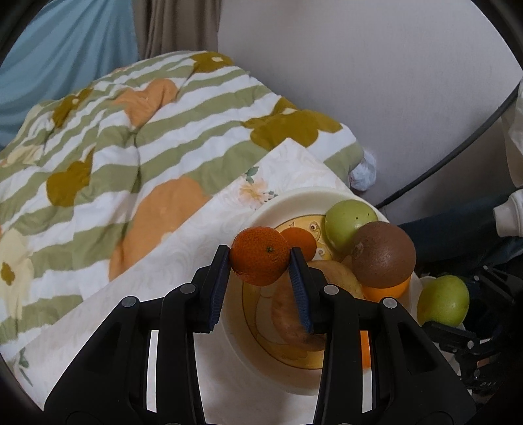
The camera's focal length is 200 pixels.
Which side of the frame, right or left, would you cut away to lose the apple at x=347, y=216 while keeping the mandarin at x=260, y=253? right
Does a push to the left in the image carry the mandarin at x=260, y=253 away from or toward the apple? away from
A time-of-flight sensor at the camera times light round trips. Which gives the shorter round trip: the mandarin at x=260, y=253 or the apple? the mandarin
Comparing closeness to the camera, which of these claims is accurate: the apple is nearer or the mandarin at x=260, y=253 is nearer? the mandarin is nearer
